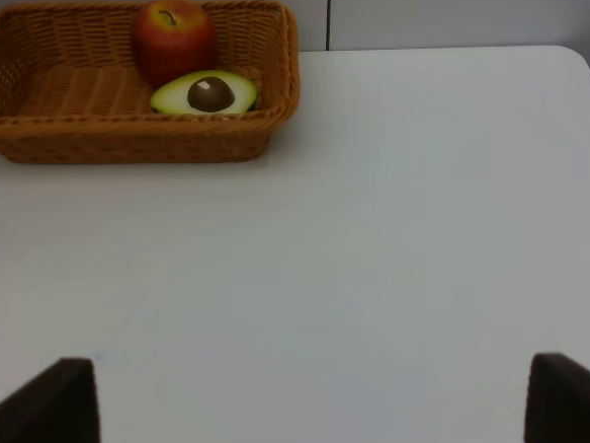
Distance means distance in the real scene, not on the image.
- straight-line distance the spot at column 172, row 390 to the spot at column 389, row 392: 5.6 inches
- the spot at column 495, row 364 depth from viewpoint: 16.2 inches
- additional distance the spot at column 348, row 134 beyond the spot at column 389, row 392: 7.2 inches
